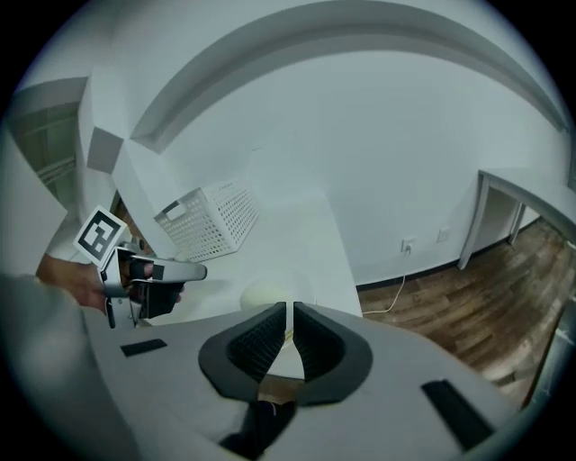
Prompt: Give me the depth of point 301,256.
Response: 293 millimetres

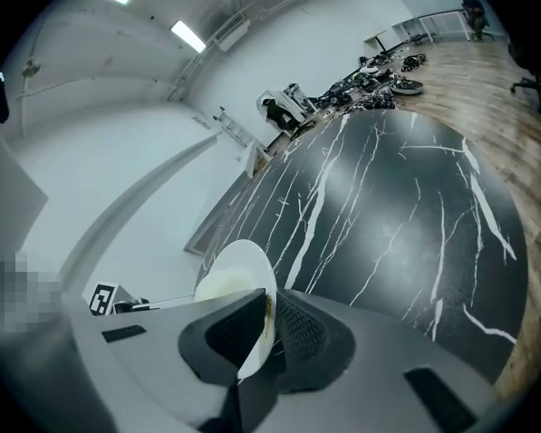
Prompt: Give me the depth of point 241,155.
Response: 1201 millimetres

